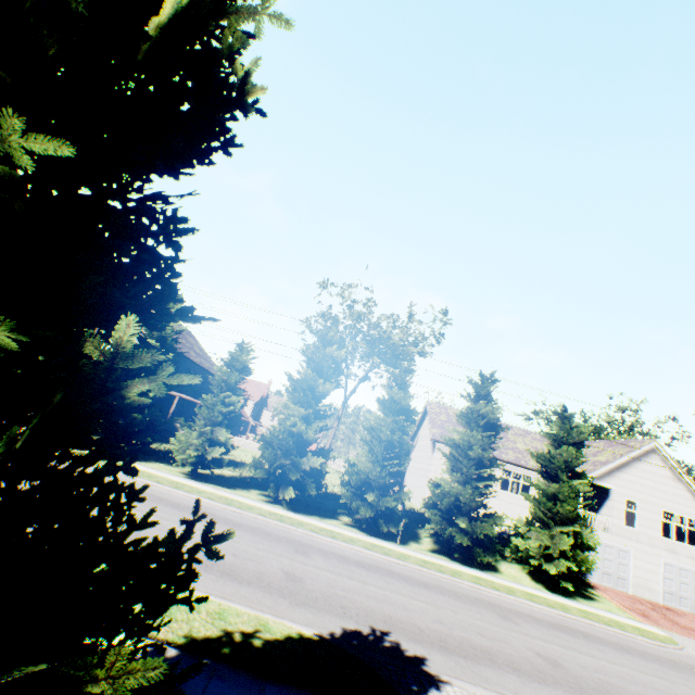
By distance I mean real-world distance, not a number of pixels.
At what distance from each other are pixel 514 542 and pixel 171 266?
2514 cm

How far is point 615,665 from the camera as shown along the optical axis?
1155 cm

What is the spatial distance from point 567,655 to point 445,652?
5.51 m

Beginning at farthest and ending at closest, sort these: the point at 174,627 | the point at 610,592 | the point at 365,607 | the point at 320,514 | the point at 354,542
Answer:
the point at 610,592 → the point at 320,514 → the point at 354,542 → the point at 365,607 → the point at 174,627

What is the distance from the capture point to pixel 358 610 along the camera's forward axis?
9711mm

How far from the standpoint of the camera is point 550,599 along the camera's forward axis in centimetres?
1741

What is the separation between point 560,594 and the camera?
19812 millimetres

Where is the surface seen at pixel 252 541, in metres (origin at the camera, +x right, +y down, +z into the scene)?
(-3.52, 7.18, 12.87)

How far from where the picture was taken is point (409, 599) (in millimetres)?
11766

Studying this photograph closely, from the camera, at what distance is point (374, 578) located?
1288cm

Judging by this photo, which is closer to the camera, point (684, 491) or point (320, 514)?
point (320, 514)

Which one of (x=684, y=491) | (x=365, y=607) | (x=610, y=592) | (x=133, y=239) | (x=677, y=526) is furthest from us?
(x=677, y=526)

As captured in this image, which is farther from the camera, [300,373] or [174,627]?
[300,373]

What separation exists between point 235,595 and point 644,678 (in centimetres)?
1340

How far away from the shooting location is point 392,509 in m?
19.7

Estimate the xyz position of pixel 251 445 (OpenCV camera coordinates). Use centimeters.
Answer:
(-1043, 1067, 3772)

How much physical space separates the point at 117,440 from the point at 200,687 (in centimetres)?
511

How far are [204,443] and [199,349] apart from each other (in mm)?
24922

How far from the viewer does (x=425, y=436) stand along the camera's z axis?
1443 inches

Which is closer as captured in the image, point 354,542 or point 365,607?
point 365,607

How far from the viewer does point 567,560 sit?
19500 mm

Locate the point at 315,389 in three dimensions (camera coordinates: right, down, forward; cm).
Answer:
(-202, 263, 2186)

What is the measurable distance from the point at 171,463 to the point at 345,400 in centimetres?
2246
